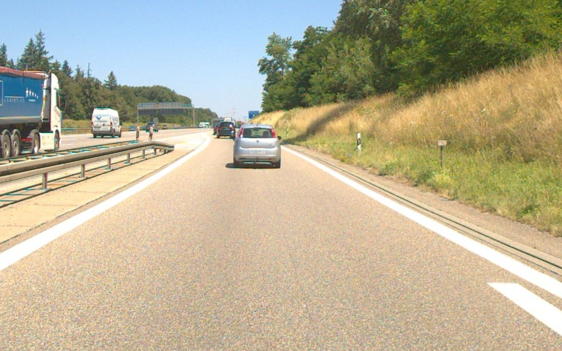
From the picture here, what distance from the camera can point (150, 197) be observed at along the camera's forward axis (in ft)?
54.0

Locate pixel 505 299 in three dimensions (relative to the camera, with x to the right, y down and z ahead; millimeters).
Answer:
(1968, 1031, 7308)

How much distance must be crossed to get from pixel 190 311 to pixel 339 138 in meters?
40.1

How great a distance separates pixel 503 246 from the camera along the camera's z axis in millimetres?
10514

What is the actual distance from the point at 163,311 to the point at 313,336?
4.38 feet

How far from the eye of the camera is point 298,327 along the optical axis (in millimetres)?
6251

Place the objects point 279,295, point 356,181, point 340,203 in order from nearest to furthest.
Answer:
1. point 279,295
2. point 340,203
3. point 356,181

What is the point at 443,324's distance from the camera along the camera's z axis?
21.0 ft

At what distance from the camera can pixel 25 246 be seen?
9840mm

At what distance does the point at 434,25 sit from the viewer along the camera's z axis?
37767mm

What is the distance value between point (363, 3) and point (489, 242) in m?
48.9

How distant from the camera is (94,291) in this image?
7.39 meters

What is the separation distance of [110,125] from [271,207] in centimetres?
6423

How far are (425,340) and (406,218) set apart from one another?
7525 millimetres

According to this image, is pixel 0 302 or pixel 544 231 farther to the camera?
pixel 544 231

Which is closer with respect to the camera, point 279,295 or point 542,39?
point 279,295

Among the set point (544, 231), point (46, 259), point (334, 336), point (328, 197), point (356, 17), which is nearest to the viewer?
point (334, 336)

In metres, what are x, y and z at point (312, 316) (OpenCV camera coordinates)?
(0.25, 1.05, 6.44)

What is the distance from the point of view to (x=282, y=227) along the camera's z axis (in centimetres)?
1201

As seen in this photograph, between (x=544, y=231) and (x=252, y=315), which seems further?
(x=544, y=231)

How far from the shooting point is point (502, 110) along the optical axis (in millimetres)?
23277

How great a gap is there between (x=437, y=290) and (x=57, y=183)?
45.5 ft

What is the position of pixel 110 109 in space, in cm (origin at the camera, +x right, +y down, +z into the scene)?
(-1640, -602, 7730)
